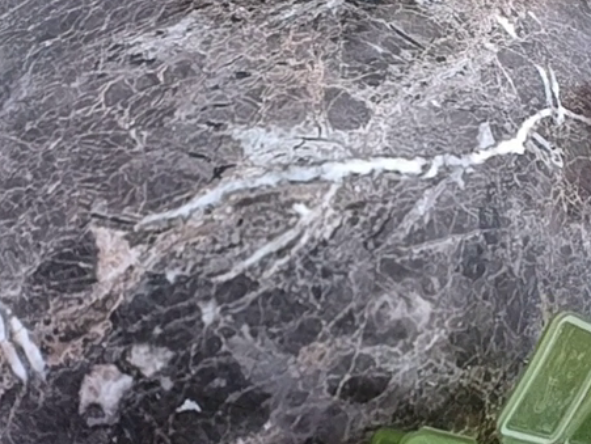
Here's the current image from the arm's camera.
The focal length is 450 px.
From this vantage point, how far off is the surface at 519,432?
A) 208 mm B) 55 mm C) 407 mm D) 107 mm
D
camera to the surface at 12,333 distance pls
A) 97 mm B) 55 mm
A
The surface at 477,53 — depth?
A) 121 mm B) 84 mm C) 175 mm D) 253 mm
C
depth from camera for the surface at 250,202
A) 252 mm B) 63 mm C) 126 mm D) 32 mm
C
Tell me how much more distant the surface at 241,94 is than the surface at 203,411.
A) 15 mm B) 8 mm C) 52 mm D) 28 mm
D
